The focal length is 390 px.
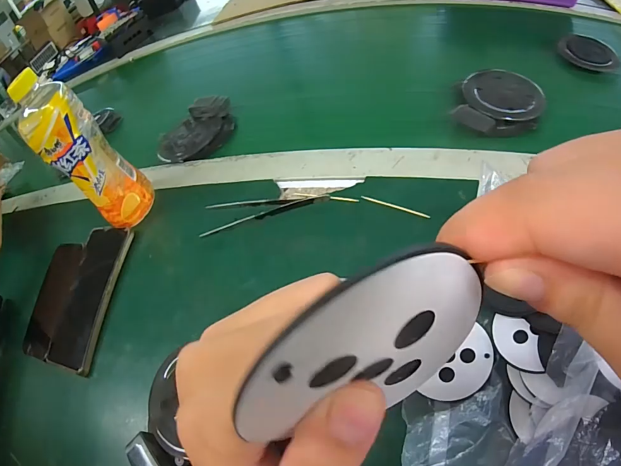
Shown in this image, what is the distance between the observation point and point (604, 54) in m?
0.375

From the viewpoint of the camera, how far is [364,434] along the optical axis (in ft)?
0.260

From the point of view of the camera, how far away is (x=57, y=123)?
11.41 inches

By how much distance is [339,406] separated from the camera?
0.258 ft

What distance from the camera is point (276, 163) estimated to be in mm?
398

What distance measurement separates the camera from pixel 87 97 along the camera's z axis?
3.164 feet

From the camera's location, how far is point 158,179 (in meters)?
0.441

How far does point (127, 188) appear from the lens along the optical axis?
385 mm
